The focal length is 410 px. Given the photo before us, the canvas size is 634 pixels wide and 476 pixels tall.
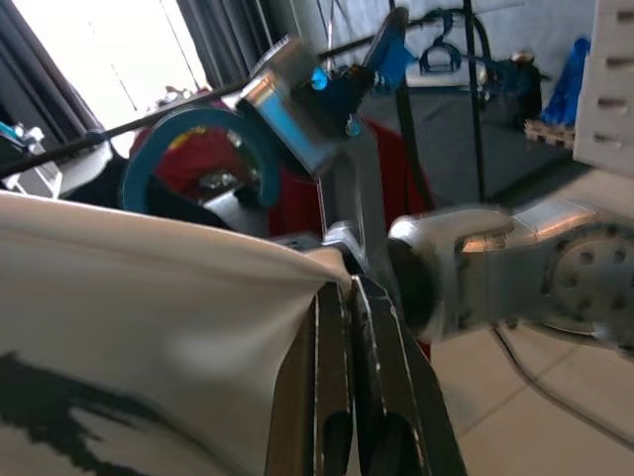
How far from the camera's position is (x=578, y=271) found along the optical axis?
196mm

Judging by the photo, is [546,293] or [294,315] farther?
[546,293]

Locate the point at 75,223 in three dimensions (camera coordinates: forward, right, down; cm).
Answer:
(8.5, -5.2, -0.3)

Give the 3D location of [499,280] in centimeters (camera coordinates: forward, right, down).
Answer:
(19.6, 9.0, 2.1)

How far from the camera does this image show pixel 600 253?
0.193 m

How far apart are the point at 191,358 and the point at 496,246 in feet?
0.495

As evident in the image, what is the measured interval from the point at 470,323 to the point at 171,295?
0.515ft

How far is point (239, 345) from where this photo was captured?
102mm

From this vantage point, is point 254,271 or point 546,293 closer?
point 254,271

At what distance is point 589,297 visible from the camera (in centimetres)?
19.7

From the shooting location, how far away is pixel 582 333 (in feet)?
0.685

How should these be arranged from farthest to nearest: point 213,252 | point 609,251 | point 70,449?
point 609,251 → point 70,449 → point 213,252

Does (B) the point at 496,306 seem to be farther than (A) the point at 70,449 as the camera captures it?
Yes

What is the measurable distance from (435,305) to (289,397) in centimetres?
14.2

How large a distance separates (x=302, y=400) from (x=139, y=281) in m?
0.057

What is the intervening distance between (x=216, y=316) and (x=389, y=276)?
0.102m

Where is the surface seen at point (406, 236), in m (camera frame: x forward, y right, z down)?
(0.197, 0.044, -0.001)

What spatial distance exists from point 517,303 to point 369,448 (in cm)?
16.3

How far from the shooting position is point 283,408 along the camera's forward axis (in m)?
0.068

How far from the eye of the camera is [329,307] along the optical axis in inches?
3.35

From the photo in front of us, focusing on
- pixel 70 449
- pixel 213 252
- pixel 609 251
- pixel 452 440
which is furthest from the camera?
pixel 609 251

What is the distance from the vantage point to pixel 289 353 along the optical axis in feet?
0.261

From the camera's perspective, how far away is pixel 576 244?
0.635 ft
